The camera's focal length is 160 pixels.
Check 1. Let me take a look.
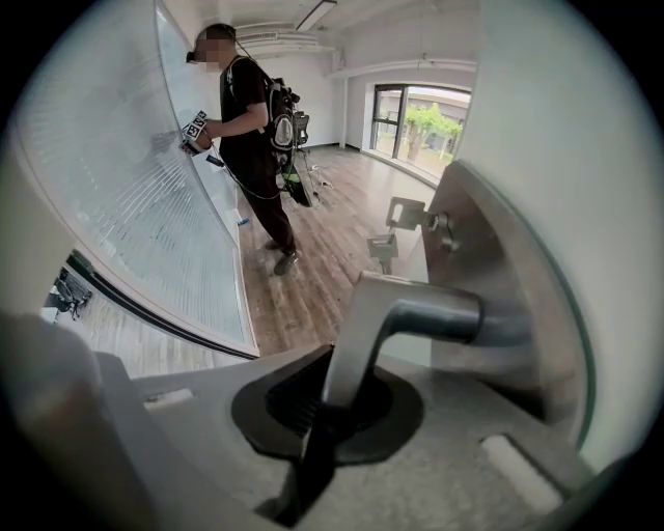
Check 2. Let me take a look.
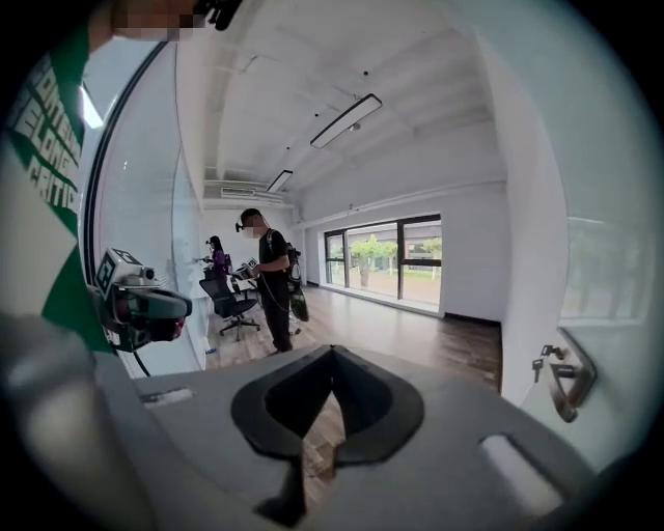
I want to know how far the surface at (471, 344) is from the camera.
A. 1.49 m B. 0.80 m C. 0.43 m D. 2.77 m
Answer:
A
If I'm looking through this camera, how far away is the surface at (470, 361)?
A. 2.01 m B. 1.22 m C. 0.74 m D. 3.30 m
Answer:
B
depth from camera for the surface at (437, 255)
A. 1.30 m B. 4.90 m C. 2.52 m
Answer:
C
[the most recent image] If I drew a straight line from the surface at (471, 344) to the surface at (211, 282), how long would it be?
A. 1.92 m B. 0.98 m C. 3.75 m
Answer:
C
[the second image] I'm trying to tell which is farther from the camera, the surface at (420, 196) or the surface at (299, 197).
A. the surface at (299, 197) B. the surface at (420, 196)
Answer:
A
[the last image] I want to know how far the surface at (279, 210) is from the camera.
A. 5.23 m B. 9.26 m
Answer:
A
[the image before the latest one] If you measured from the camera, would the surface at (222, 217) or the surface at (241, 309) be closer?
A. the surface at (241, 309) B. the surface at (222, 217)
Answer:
A
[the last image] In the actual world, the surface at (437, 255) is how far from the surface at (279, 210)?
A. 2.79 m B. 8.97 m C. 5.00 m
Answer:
C
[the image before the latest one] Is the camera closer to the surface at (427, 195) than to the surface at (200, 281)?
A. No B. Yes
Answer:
A
